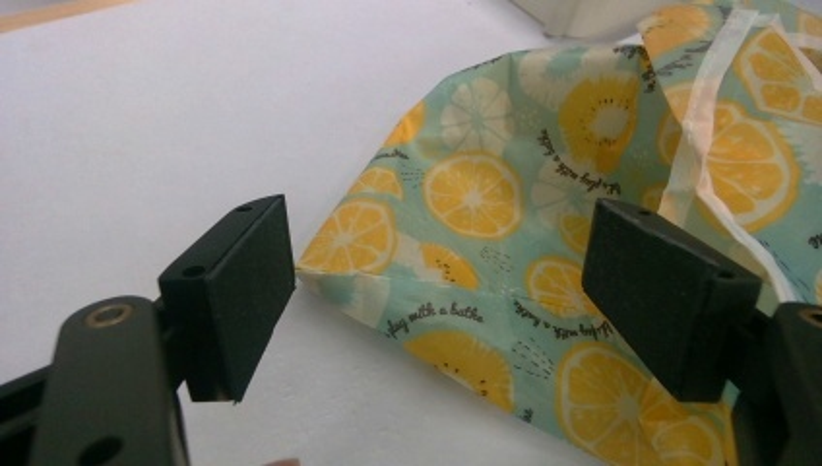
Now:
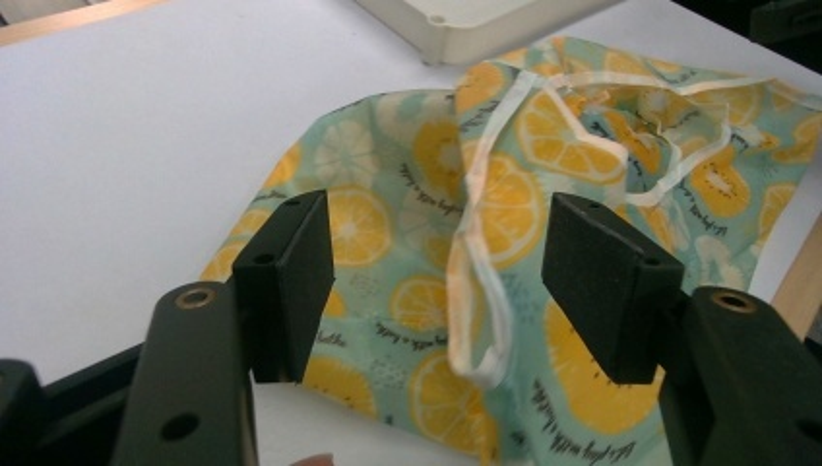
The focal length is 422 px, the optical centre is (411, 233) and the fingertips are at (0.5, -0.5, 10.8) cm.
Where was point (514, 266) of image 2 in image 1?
[763, 232]
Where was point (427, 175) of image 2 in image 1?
[571, 144]
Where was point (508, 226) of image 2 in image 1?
[746, 183]
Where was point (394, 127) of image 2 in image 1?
[540, 86]
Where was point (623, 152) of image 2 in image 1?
out of view
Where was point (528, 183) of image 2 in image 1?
[765, 134]
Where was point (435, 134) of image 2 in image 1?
[593, 94]
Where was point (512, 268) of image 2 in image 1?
[761, 234]
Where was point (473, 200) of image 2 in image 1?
[697, 149]
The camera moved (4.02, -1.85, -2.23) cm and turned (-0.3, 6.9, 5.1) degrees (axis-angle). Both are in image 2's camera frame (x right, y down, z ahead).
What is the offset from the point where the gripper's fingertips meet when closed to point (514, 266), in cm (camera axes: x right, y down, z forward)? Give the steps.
Match in image 1: (763, 232)
Lens distortion: small
Corrected for the turn = (763, 232) rotated by (0.3, -6.9, -5.1) degrees = (683, 203)
Disparity in x = 683 - 514 = 169 px
Pixels from centre = 683 - 411 = 272 px
Depth = (focal length * move right - pixels from centre * move ahead) / disparity = (422 * 4.02 - 272 * (-2.23)) / 169 = (1696.44 - (-606.56)) / 169 = 2303 / 169 = 13.6 cm
Right of the camera = (x - centre x) * depth / focal length = (514 - 411) * 13.6 / 422 = 3.3 cm
Down from the camera = (y - centre y) * depth / focal length = (266 - 233) * 13.6 / 422 = 1.1 cm
Offset = (right, down, depth) - fingertips = (3.3, 1.1, 13.6) - (0.5, -0.5, 10.8) = (2.8, 1.6, 2.8) cm
Between the fingers? no
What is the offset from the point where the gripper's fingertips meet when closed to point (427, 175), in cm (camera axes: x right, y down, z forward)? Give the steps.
Match in image 1: (571, 144)
Lens distortion: small
Corrected for the turn = (571, 144) rotated by (0.3, -6.9, -5.1) degrees = (507, 134)
Disparity in x = 507 - 427 = 80 px
Pixels from centre = 507 - 411 = 96 px
Depth = (focal length * move right - pixels from centre * move ahead) / disparity = (422 * 4.02 - 96 * (-2.23)) / 80 = (1696.44 - (-214.08)) / 80 = 1910.52 / 80 = 23.9 cm
Right of the camera = (x - centre x) * depth / focal length = (427 - 411) * 23.9 / 422 = 0.9 cm
Down from the camera = (y - centre y) * depth / focal length = (175 - 233) * 23.9 / 422 = -3.3 cm
Offset = (right, down, depth) - fingertips = (0.9, -3.3, 23.9) - (0.5, -0.5, 10.8) = (0.4, -2.8, 13.1) cm
Between the fingers? no
